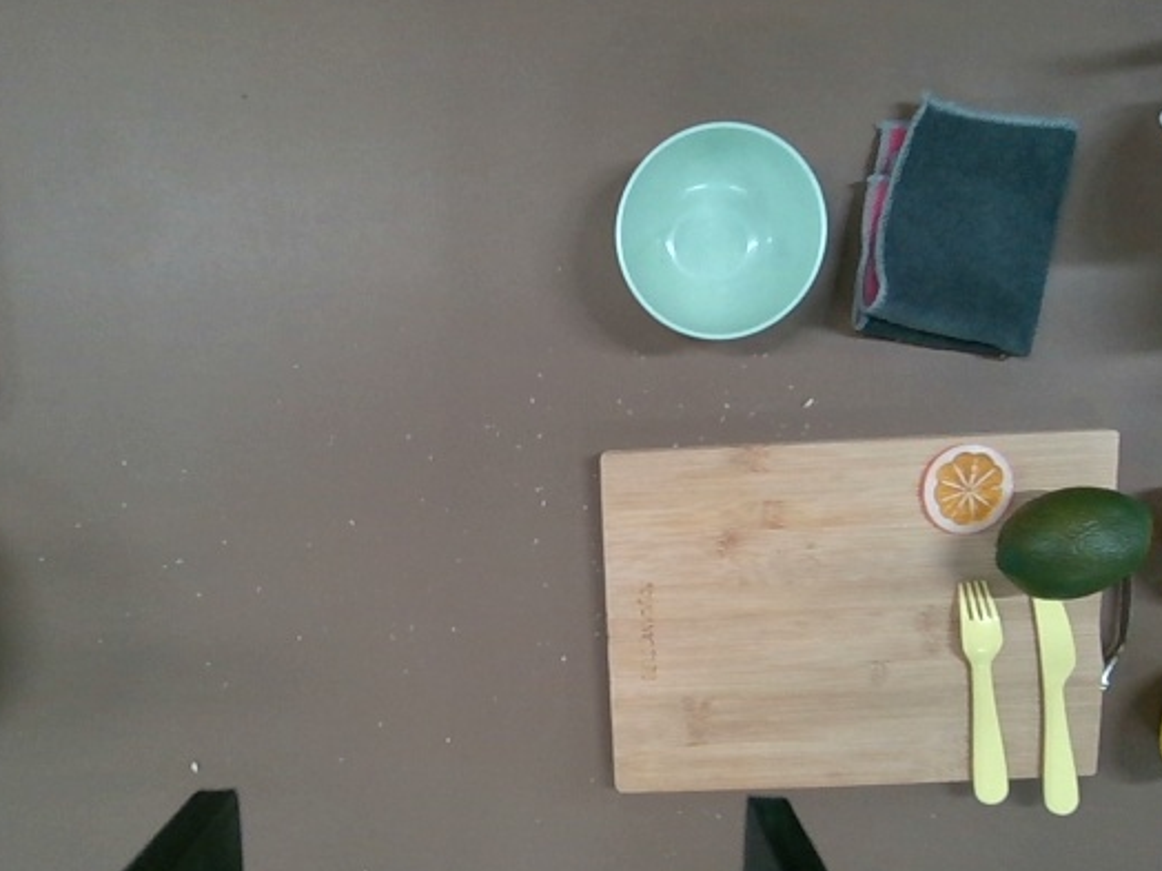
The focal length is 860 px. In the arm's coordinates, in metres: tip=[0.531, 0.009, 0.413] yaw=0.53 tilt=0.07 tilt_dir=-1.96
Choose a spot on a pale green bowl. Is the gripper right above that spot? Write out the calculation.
Pale green bowl: pixel (721, 218)
Where the gripper would land: (568, 496)
Gap right in the image ≈ 0.095 m
Gap up in the image ≈ 0.174 m
Image right, in the arm's axes = (cos(yaw), sin(yaw)) = (cos(0.53), sin(0.53)) = (0.863, 0.506)
Image up, in the arm's axes = (-sin(yaw), cos(yaw)) = (-0.506, 0.863)
Move = gap right × image right + gap up × image up = 0.095 × (0.863, 0.506) + 0.174 × (-0.506, 0.863) = (-0.006, 0.198) m
New position = tip + move = (0.531, 0.009) + (-0.006, 0.198) = (0.525, 0.207) m
Length of the move = √((-0.006)² + 0.198²) = 0.198 m
Lined up (within 0.02 m)? 0.198 ≥ 0.02, so no
